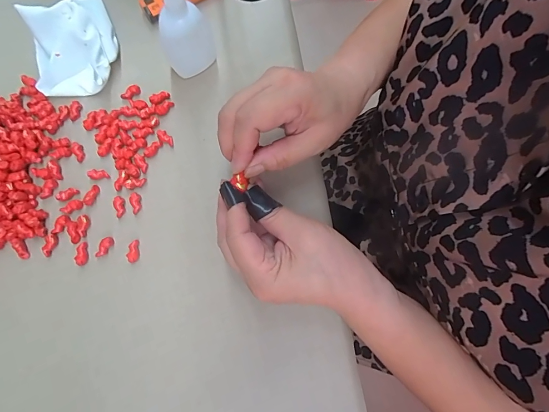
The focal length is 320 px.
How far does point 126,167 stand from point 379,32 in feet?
0.82

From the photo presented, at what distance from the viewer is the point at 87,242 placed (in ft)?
0.88

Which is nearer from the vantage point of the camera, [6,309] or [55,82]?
[6,309]

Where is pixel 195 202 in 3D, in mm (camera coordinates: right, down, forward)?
(-68, -3, 276)

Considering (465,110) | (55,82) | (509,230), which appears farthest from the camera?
(55,82)

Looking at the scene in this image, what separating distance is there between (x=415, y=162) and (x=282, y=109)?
0.11m

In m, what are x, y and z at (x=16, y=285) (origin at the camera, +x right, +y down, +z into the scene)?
(-0.211, 0.065, 0.260)

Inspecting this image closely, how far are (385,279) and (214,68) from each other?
0.24 m

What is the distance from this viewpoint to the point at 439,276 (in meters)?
0.23

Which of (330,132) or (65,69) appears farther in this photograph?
(65,69)

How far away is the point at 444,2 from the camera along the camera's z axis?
0.23 m

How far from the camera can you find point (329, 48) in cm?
132.1

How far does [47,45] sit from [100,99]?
0.06 meters

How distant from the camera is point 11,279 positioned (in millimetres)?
260

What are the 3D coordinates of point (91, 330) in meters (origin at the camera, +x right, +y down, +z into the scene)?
(-0.148, 0.100, 0.257)

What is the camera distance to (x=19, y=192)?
10.59 inches

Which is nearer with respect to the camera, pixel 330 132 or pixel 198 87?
pixel 330 132

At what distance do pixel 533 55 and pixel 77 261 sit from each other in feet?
1.10

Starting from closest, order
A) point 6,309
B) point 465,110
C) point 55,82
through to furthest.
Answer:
point 465,110
point 6,309
point 55,82

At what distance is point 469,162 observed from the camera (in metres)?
0.21

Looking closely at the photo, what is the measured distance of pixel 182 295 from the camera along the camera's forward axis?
256 millimetres

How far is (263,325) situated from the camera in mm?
260

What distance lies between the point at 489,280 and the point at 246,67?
26.8 centimetres
